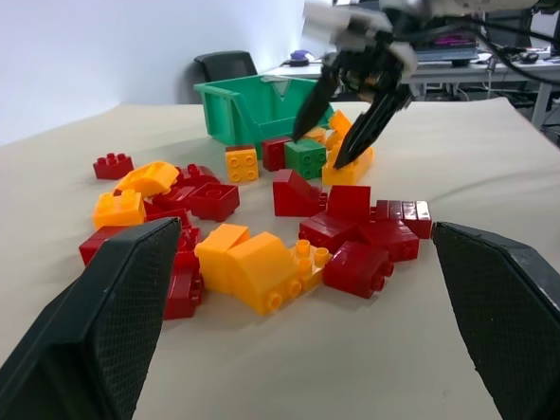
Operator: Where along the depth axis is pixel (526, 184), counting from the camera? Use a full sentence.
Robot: In this image, the depth of pixel (526, 184) is roughly 345 mm.
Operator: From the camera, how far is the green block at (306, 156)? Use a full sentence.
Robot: The depth at the green block at (306, 156) is 371 mm.
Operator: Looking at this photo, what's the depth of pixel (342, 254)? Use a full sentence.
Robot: From the lens, pixel (342, 254) is about 232 mm away.
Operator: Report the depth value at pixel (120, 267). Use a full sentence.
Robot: The z-distance from the camera to pixel (120, 267) is 69 mm.
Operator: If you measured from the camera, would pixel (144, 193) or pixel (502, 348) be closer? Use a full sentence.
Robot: Pixel (144, 193) and pixel (502, 348) differ in depth, and the closer of them is pixel (502, 348).
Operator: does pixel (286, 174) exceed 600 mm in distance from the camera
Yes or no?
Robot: No.
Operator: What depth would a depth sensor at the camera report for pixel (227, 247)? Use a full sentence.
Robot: Along the camera's viewing axis, pixel (227, 247) is 222 mm out.
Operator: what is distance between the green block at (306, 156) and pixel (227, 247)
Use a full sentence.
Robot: In the real scene, the green block at (306, 156) and pixel (227, 247) are separated by 176 mm, point to point.
